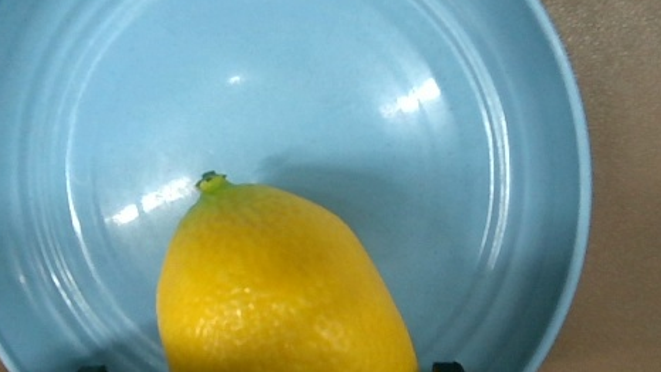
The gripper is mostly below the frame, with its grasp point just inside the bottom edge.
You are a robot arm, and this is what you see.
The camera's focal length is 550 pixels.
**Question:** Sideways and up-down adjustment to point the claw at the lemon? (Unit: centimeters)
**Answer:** right by 0.6; up by 2.6

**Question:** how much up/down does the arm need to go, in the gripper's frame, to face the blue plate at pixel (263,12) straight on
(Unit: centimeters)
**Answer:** up by 10.8

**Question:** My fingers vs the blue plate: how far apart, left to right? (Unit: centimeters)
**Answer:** left by 0.3

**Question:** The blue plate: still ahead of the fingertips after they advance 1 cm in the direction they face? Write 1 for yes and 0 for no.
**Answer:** 1

